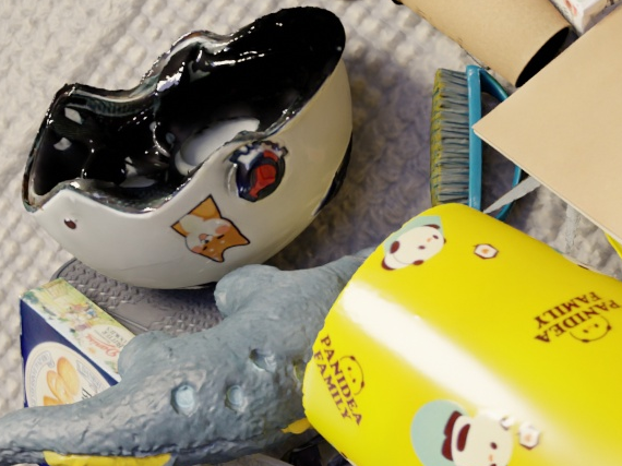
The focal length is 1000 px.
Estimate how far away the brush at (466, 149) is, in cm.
76.9
